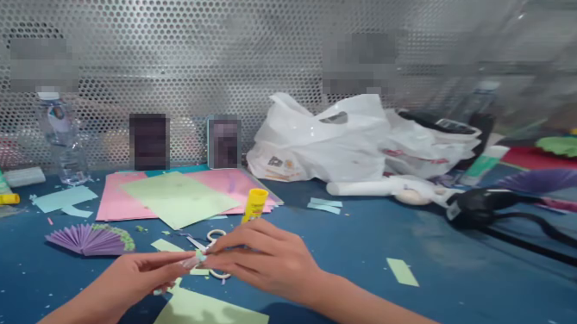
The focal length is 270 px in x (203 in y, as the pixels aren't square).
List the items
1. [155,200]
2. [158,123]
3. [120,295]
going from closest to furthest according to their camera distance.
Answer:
[120,295] < [155,200] < [158,123]

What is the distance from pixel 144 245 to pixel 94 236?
0.076 meters

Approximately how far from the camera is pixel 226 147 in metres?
0.637

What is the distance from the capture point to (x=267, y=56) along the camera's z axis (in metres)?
1.167

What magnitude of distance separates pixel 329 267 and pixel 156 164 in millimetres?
438

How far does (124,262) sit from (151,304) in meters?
0.091

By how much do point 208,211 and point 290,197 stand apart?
7.18 inches

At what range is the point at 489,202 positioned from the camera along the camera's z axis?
576 millimetres

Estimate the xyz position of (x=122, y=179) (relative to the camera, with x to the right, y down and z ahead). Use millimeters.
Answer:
(-338, 35, 511)

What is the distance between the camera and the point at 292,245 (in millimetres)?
240

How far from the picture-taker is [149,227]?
369mm

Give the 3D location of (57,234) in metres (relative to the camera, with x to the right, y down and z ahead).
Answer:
(-0.316, 0.129, 0.289)

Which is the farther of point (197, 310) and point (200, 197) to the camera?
point (200, 197)

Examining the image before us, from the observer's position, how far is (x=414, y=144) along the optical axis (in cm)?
69.3

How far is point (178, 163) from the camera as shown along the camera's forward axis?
25.22 inches

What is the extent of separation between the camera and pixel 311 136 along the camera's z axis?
1.804 feet

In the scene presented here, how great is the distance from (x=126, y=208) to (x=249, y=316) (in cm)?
29.4

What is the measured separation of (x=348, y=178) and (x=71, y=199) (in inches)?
21.77

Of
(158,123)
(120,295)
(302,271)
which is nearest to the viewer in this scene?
(120,295)

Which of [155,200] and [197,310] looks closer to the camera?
[197,310]

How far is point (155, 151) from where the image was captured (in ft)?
1.900

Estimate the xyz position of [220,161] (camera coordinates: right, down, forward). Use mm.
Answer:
(-145, -7, 622)
